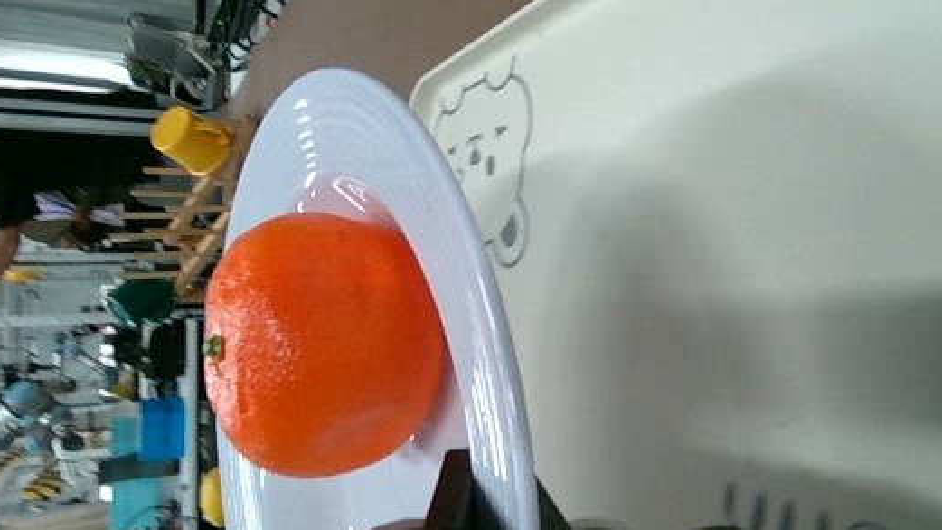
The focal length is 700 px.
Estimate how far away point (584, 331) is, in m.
0.282
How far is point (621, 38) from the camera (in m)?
0.265
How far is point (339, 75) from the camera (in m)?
0.167
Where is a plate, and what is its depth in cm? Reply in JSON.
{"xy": [487, 395], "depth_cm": 12.6}
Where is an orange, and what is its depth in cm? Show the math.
Location: (324, 344)
Edges: (326, 214), (326, 476)
Size in pixels = 476 - 214 = 262 px
True size: about 6.6 cm
Distance = focal length * true size / size in pixels = 700 * 6.6 / 262 = 17.6 cm
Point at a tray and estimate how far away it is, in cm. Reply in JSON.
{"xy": [828, 158], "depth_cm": 18.7}
